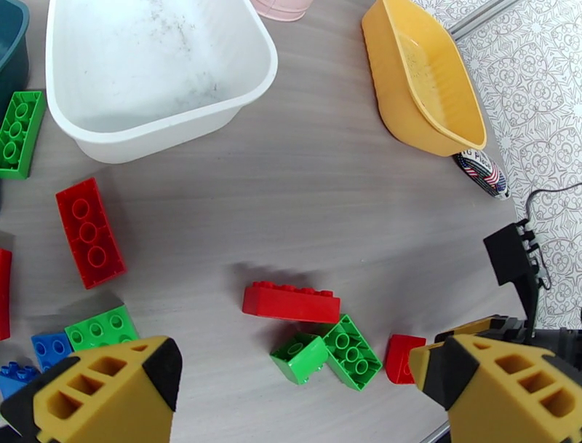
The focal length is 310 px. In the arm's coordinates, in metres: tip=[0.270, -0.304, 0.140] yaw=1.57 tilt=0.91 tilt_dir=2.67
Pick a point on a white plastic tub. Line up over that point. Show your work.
White plastic tub: at (146, 76)
Spot straight below the gripper: (208, 333)
Offset right in the image ≈ -0.078 m
Offset up in the image ≈ 0.193 m
Image right, in the arm's axes = (cos(yaw), sin(yaw)) = (cos(1.57), sin(1.57)) = (0.001, 1.000)
Image up, in the arm's axes = (-sin(yaw), cos(yaw)) = (-1.000, 0.001)
Move = offset right · image right + offset up · image up = -0.078 · (0.001, 1.000) + 0.193 · (-1.000, 0.001) = (-0.193, -0.078) m
Goal = tip + move = (0.270, -0.304) + (-0.193, -0.078) = (0.077, -0.382) m
Length of the move = √((-0.193)² + (-0.078)²) = 0.208 m
Lined up before moving (within 0.02 m)? 0.208 ≥ 0.02, so no
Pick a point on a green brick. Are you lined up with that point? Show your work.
Green brick: at (108, 328)
Spot straight below the gripper: (208, 333)
Offset right in the image ≈ -0.071 m
Offset up in the image ≈ -0.002 m
Image right, in the arm's axes = (cos(yaw), sin(yaw)) = (cos(1.57), sin(1.57)) = (0.001, 1.000)
Image up, in the arm's axes = (-sin(yaw), cos(yaw)) = (-1.000, 0.001)
Move = offset right · image right + offset up · image up = -0.071 · (0.001, 1.000) + (-0.002) · (-1.000, 0.001) = (0.002, -0.071) m
Goal = tip + move = (0.270, -0.304) + (0.002, -0.071) = (0.272, -0.375) m
Length of the move = √(0.002² + (-0.071)²) = 0.071 m
Lined up (within 0.02 m)? 0.071 ≥ 0.02, so no
